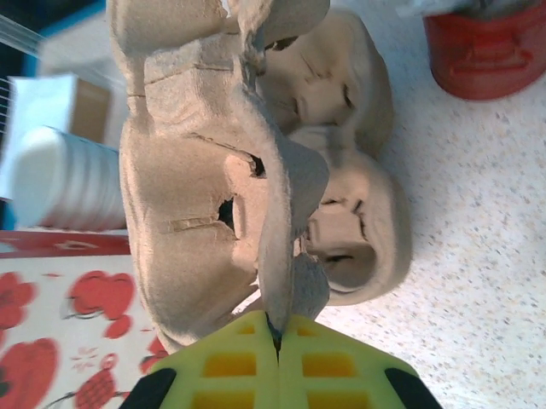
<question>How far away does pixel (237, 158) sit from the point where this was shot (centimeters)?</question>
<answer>I'd say 13cm.</answer>
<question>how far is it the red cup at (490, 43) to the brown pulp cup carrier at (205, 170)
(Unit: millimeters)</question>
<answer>About 183mm apart.</answer>
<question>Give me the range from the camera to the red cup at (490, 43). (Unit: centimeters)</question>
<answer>It's about 19cm away.</answer>
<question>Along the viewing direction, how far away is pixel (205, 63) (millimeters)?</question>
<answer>Roughly 96mm from the viewpoint.</answer>
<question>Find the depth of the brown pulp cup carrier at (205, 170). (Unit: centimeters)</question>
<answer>It's roughly 13cm from the lens.</answer>
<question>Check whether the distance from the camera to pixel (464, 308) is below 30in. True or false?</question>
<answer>True</answer>
